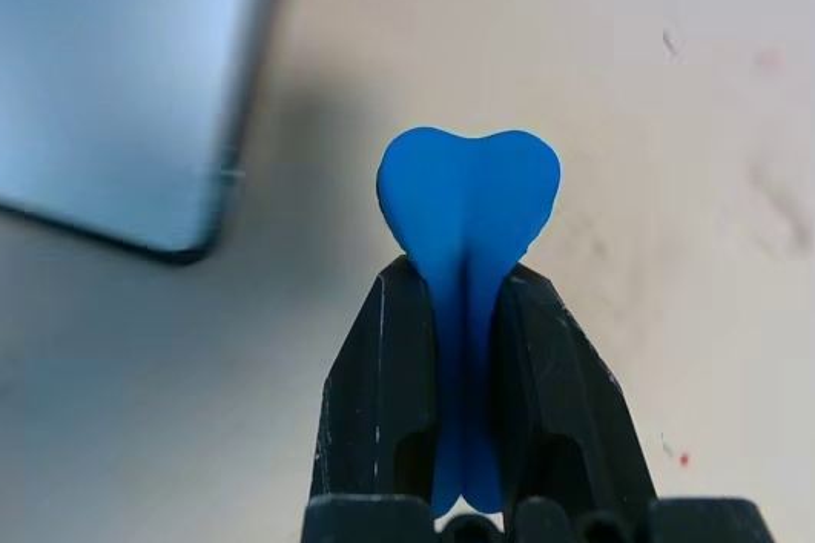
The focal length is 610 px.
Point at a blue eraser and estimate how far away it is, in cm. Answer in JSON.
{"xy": [467, 197], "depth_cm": 10.3}
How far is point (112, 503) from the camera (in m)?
0.147
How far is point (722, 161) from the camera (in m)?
0.181
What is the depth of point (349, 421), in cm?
7.9
